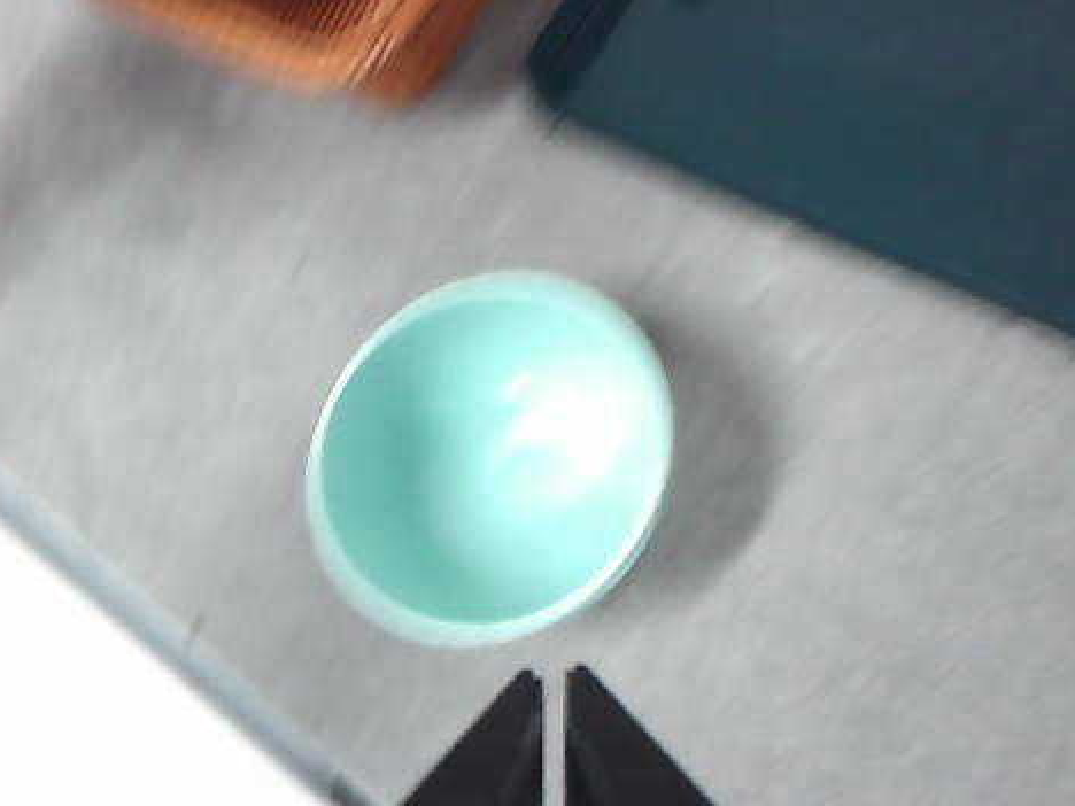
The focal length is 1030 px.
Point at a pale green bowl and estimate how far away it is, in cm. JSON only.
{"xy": [492, 446], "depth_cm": 38.4}
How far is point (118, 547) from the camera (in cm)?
42.6
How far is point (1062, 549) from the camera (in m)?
0.313
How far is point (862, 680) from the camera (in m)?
0.320
